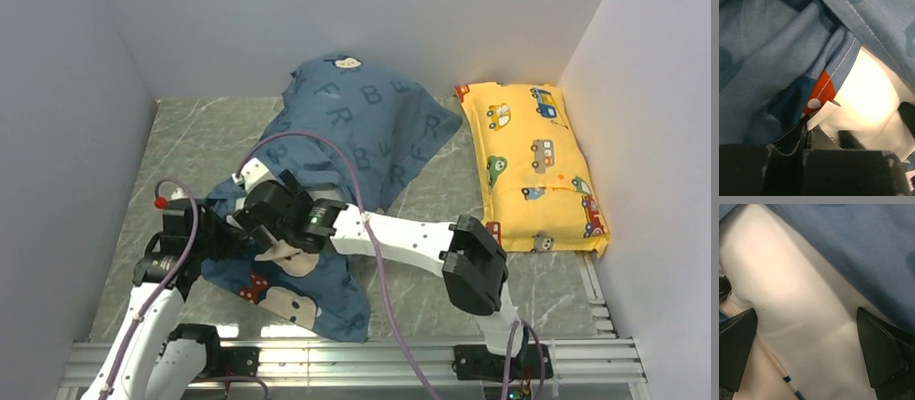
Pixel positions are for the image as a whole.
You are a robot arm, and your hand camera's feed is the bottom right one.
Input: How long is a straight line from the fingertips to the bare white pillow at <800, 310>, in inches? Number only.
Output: 0.6
